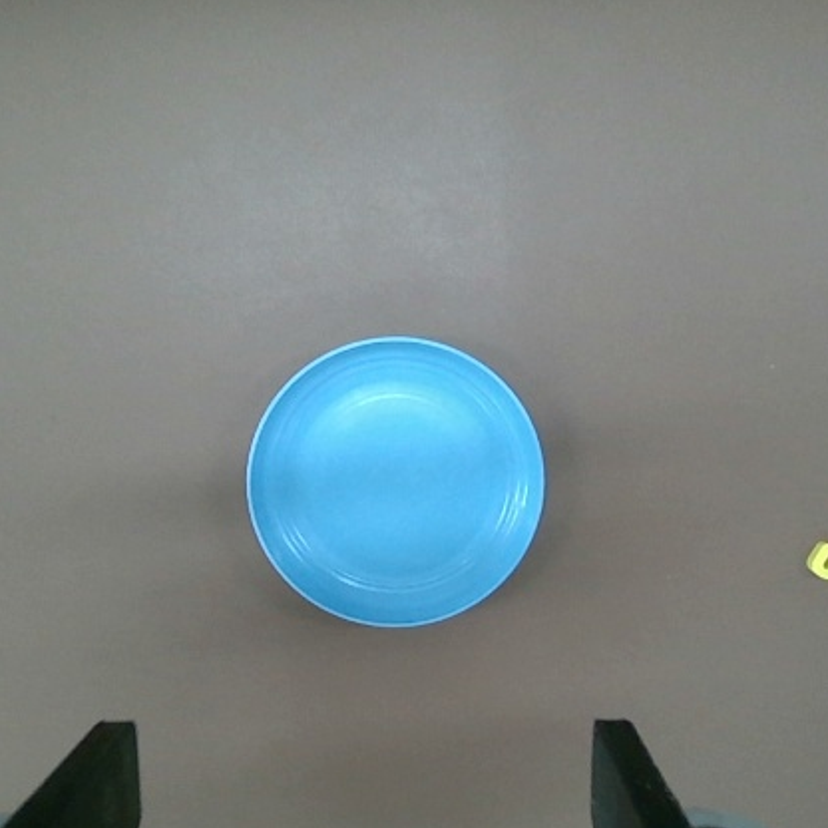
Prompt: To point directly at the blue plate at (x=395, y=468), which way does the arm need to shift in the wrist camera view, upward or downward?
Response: up

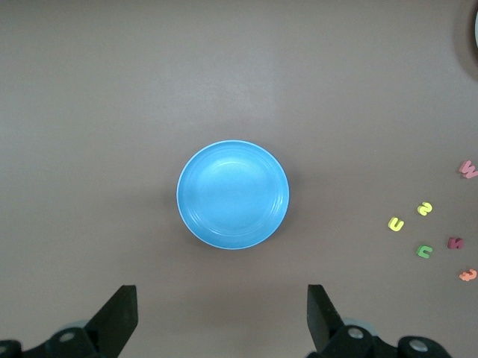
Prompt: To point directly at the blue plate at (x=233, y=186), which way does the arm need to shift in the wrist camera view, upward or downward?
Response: up

